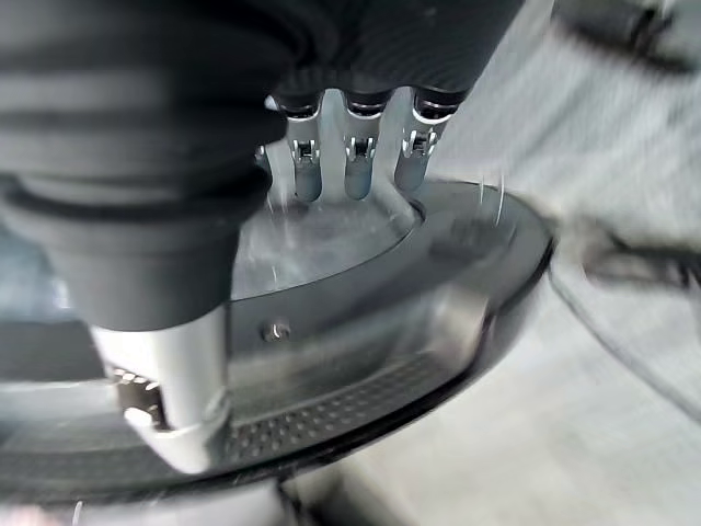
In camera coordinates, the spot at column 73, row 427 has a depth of 12.1 cm.
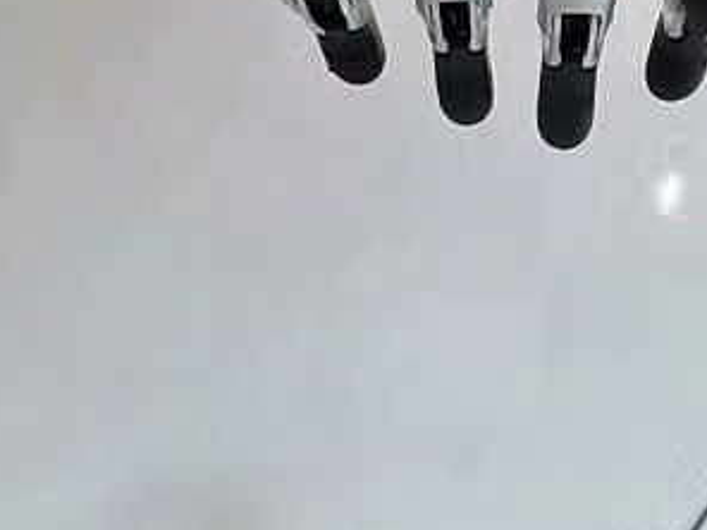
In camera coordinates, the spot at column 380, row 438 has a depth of 61.7 cm.
